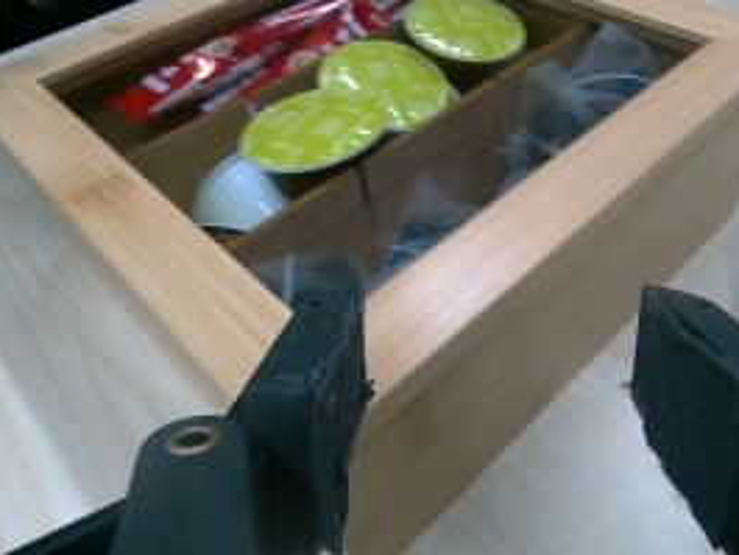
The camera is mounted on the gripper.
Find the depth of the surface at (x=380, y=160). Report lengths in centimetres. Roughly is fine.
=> 21 centimetres
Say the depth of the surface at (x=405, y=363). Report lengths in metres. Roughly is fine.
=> 0.14 metres
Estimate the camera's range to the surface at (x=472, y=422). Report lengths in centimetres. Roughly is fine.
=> 18 centimetres
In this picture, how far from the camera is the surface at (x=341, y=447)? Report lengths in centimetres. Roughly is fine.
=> 8 centimetres
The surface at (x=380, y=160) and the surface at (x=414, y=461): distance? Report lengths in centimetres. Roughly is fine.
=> 10 centimetres
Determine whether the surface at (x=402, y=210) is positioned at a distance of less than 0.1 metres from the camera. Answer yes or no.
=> no
